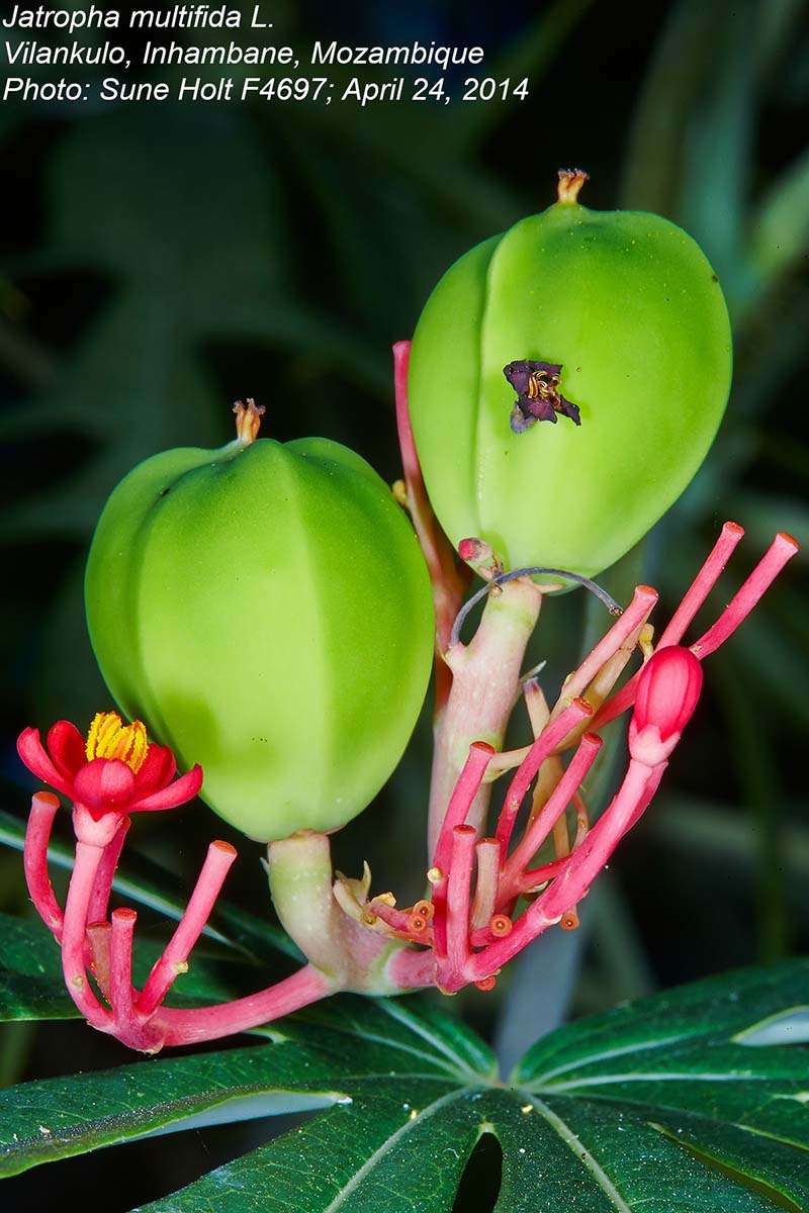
breadth of the thick green stem seen at 481,693 ... 0.5 centimeters
breadth of the green fruit capsule seen at 263,625 ... 2.4 centimeters
true length of the red stem seen at 426,527 ... 2.8 centimeters
the red flower seen at 107,765 actual length ... 1.3 centimeters
the thick green stem seen at 481,693 length ... 2.2 centimeters
distance camera to the red stem seen at 426,527 ... 17.4 centimeters
